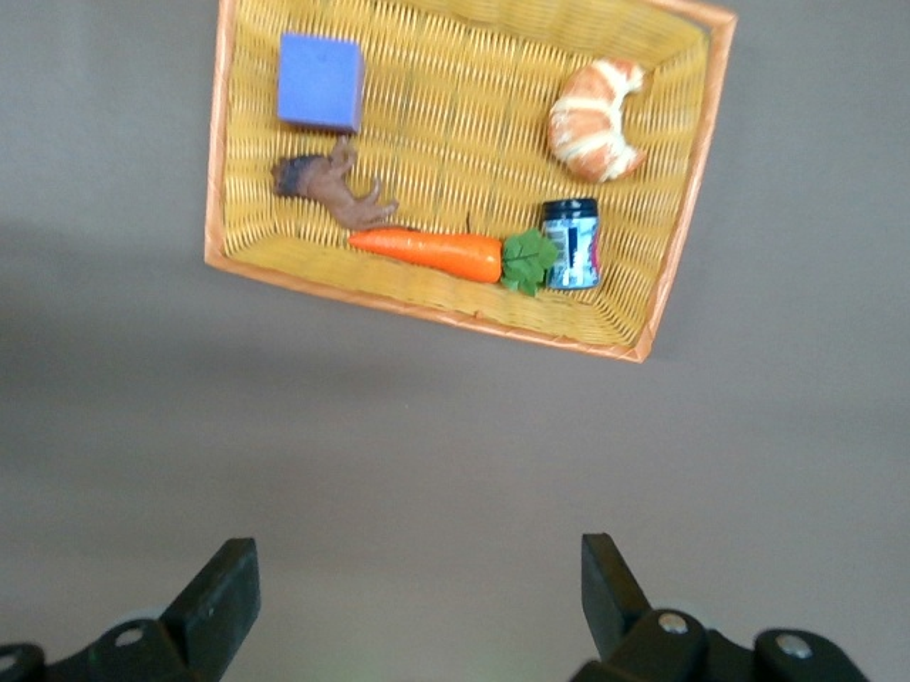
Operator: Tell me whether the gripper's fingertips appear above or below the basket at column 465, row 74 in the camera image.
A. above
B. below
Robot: B.
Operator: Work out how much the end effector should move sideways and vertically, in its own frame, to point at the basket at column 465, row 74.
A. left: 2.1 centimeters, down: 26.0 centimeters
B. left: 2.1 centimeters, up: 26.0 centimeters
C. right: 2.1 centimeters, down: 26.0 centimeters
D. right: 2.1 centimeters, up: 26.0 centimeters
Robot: D.
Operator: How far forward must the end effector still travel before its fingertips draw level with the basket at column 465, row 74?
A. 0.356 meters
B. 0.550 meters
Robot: A.
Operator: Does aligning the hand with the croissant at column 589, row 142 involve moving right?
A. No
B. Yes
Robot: B.
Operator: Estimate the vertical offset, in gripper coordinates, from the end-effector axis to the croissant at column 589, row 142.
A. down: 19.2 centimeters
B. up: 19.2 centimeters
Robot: B.
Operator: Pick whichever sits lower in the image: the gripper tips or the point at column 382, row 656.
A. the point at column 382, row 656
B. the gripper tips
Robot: A.
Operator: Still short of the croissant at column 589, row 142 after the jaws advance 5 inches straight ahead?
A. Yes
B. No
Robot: A.
